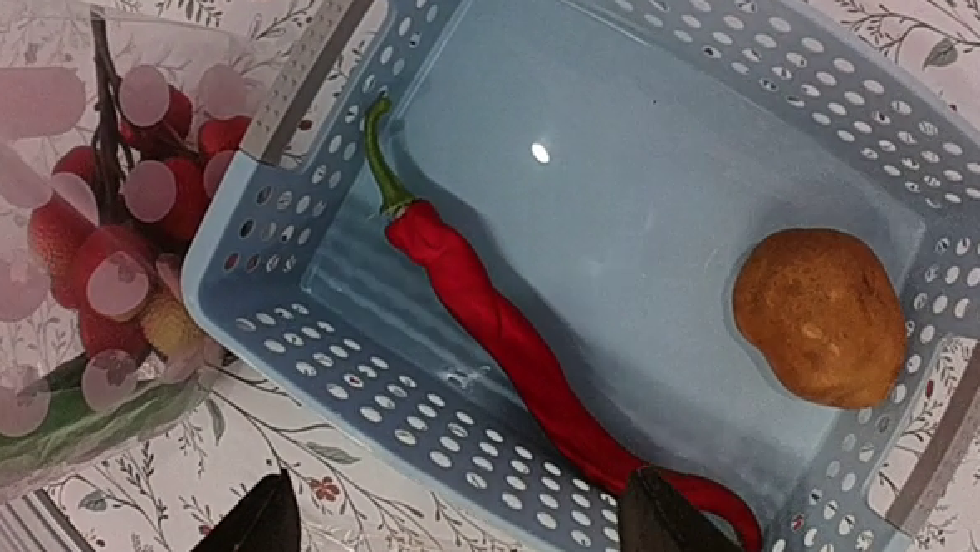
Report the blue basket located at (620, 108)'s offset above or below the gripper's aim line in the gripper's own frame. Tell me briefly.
Looks like 2.2 centimeters up.
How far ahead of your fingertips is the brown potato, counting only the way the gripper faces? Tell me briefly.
Approx. 9.0 centimeters.
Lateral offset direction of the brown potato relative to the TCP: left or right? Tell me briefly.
Should be right.
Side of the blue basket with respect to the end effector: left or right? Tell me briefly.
Right, that's it.
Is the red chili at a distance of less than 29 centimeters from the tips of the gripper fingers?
Yes.
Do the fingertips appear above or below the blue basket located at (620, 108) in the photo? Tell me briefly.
The fingertips appear below the blue basket located at (620, 108) in the photo.
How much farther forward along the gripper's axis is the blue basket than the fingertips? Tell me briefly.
Roughly 18.5 centimeters.
